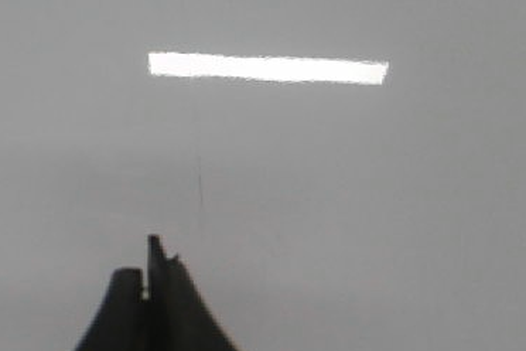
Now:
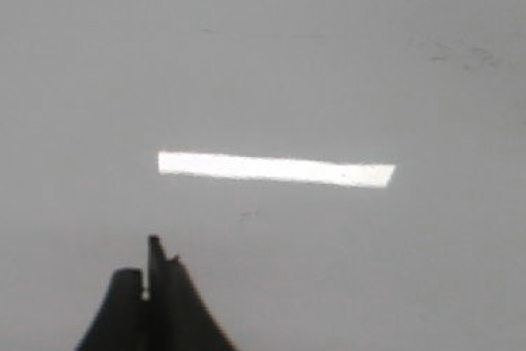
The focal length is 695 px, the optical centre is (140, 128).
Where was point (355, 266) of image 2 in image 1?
[375, 35]
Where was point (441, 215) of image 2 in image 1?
out of view
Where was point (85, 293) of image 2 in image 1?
[59, 78]
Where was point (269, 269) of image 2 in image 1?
[273, 43]
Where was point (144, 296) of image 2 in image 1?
on the gripper
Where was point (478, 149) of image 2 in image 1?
out of view
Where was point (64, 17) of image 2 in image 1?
out of view
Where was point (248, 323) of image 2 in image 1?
[248, 105]
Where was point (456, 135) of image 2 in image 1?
out of view
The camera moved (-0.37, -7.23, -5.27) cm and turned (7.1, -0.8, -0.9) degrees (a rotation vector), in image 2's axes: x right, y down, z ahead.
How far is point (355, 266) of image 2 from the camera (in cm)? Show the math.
In image 1: (375, 35)
Lens distortion: small
Corrected for the turn = (375, 35) rotated by (-7.1, 0.8, 0.9) degrees = (385, 125)
Shift in y = 125 - 266 = -141 px
Pixels from centre = 125 - 128 = -3 px
Depth = (focal length · move down - pixels from centre · move ahead) / shift = (695 · (-7.23) - (-3) · (-5.27)) / (-141) = (-5024.85 - 15.81) / (-141) = -5040.66 / (-141) = 35.7 cm
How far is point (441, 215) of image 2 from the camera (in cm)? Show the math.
In image 1: out of view, so can't triangulate
Depth by eye ≈ 35.9 cm
